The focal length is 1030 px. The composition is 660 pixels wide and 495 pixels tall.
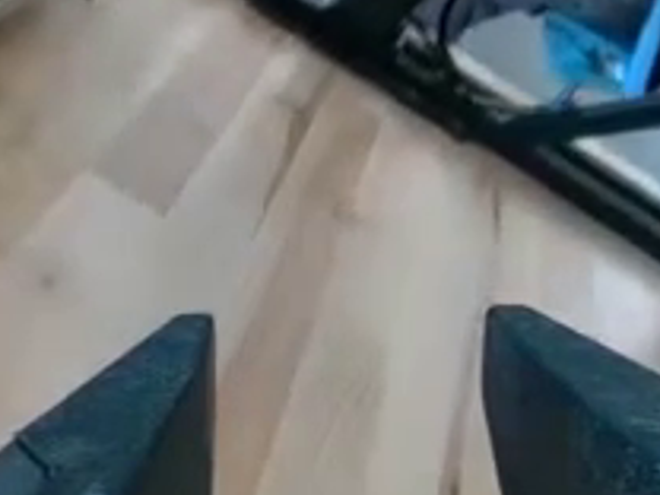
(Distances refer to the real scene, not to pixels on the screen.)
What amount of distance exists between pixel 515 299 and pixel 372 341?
147mm

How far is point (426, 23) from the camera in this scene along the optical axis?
0.81m

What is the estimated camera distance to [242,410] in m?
0.42

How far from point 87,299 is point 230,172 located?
159mm

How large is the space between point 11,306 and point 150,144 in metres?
0.16

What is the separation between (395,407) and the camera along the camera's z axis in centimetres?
48.3

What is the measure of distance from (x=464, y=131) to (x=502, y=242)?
0.450 feet

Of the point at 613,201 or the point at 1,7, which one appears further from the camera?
the point at 613,201

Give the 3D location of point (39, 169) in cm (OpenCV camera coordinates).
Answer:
(-13.5, -3.6, 46.5)

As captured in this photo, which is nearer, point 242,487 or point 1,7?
point 242,487

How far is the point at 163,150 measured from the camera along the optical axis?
0.54 metres

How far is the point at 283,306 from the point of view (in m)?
0.49

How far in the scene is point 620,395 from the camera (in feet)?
0.28

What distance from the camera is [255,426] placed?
421 millimetres

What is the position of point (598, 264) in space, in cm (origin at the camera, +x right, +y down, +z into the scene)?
(18.7, 1.1, 74.4)

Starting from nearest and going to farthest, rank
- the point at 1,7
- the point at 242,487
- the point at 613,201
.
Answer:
1. the point at 242,487
2. the point at 1,7
3. the point at 613,201

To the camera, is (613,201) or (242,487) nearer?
(242,487)

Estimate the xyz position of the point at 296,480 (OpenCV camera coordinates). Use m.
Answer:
(-0.014, 0.091, 0.411)

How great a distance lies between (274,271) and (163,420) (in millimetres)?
433

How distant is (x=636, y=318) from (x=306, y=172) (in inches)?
10.05

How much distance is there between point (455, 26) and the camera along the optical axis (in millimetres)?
844

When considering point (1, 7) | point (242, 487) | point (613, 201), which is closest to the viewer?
point (242, 487)

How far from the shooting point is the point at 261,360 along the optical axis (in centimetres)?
45.5
